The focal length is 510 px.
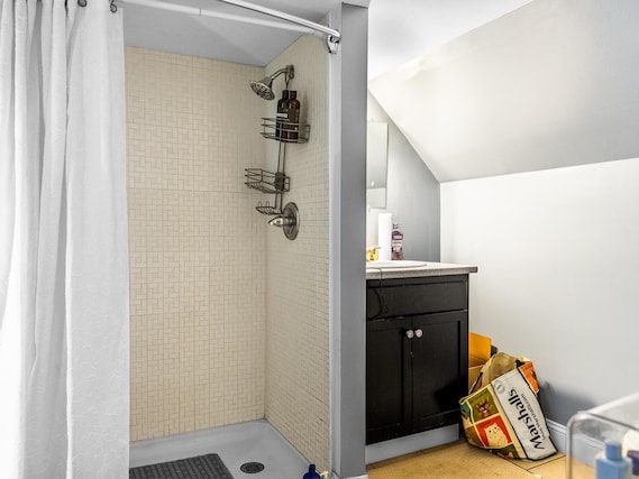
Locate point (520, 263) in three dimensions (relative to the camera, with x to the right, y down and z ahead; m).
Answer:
(1.14, 0.13, 2.90)

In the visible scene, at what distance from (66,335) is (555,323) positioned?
2.32 metres

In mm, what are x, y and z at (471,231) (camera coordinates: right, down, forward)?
(952, -49, 3207)

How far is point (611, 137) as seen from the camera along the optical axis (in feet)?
7.73

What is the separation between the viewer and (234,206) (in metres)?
2.74

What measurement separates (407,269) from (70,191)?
4.97 ft

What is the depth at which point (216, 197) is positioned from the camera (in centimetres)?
269

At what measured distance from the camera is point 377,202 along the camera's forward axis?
10.4 ft

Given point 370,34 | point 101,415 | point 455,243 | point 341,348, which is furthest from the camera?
point 455,243

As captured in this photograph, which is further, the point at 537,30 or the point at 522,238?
the point at 522,238

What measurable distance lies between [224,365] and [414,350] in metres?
1.01

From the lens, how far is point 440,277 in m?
2.61

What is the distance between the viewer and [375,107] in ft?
10.5

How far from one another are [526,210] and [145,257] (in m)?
2.07

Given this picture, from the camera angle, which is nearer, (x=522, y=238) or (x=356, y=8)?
(x=356, y=8)

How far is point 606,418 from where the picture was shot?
3.27ft

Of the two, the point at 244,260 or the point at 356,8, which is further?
the point at 244,260

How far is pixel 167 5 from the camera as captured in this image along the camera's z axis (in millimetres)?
1770

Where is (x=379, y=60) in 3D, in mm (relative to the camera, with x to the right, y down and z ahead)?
(327, -989, 2805)

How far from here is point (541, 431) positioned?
8.27 feet

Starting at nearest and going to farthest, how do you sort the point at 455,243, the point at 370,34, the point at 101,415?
the point at 101,415 < the point at 370,34 < the point at 455,243

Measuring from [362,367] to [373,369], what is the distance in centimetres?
28

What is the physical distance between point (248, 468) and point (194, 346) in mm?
658
